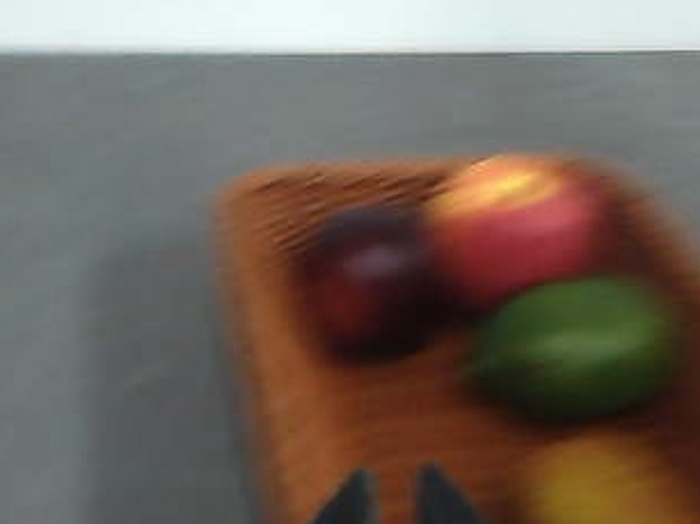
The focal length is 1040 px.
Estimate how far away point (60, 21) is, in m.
0.71
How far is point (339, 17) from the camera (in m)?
0.76
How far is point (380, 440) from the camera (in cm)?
39.8
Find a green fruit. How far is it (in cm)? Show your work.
Location: (575, 351)
Endpoints: (469, 365), (677, 336)
Apparent size = sqrt((677 - 469)^2 + (365 - 336)^2) = 210 px
Physical size ≈ 8.1 cm
Distance from the camera = focal length * physical size / apparent size = 1040 * 8.1 / 210 = 40.1 cm
